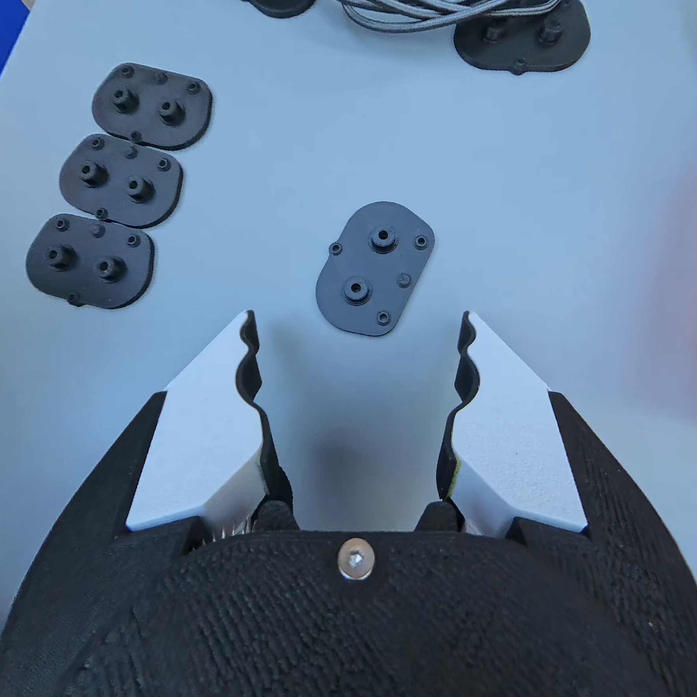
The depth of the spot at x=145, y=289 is 6.8 inches.
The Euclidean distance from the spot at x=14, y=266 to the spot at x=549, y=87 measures 12.2 inches.
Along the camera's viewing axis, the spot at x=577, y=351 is 5.8 inches out.
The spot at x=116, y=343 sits 6.8 inches from the camera.
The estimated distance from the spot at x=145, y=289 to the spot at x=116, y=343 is 1.3 inches.
